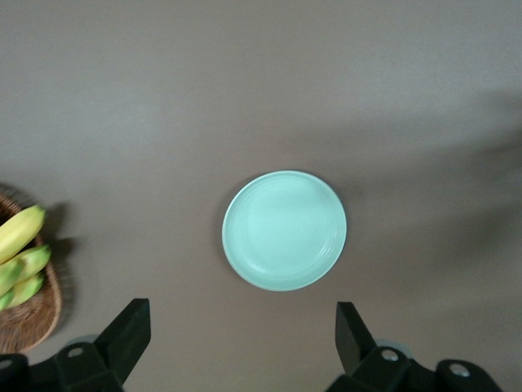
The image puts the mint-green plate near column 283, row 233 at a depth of 52 centimeters.
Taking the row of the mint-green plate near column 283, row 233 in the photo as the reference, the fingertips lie below it.
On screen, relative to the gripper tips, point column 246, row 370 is lower.
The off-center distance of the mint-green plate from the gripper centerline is 4 centimeters right.
